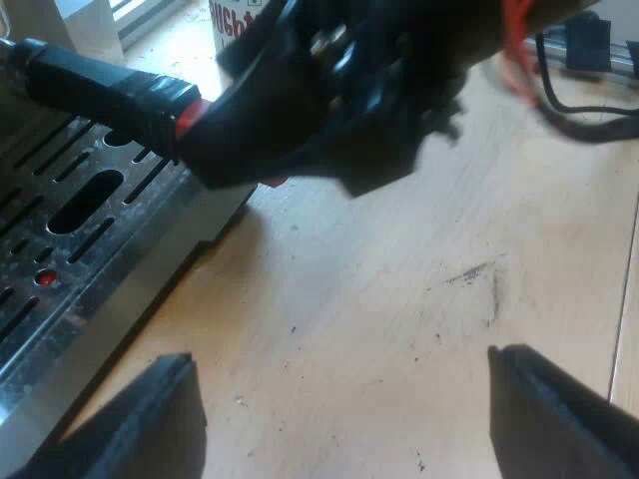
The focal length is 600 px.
[request] Figure out whether point (273, 101) or point (398, 297) is nearer the camera.
[reply] point (273, 101)
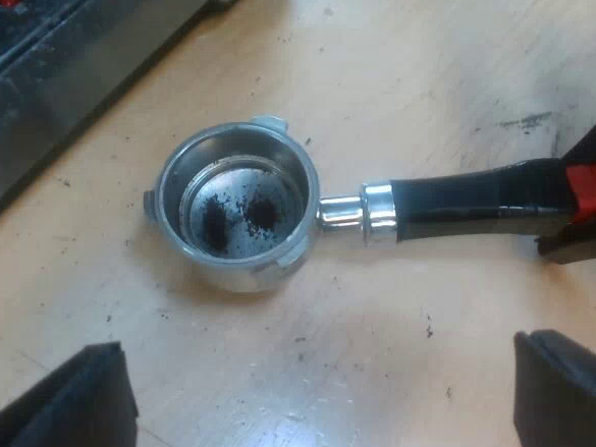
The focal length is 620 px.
[request] Figure out whether point (193, 326) or point (208, 52) is nearer the camera.
[reply] point (193, 326)
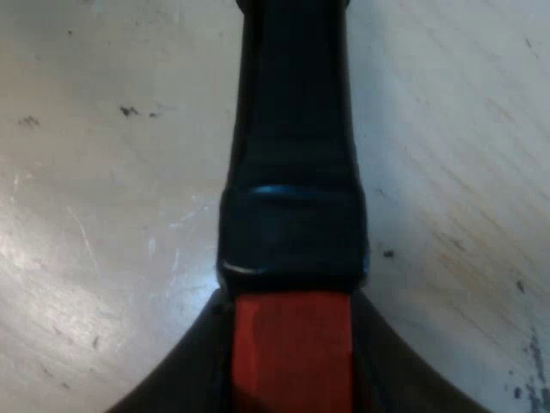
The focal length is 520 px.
[request] Figure out whether point (504, 351) or point (285, 145) is nearer the camera.
[reply] point (285, 145)
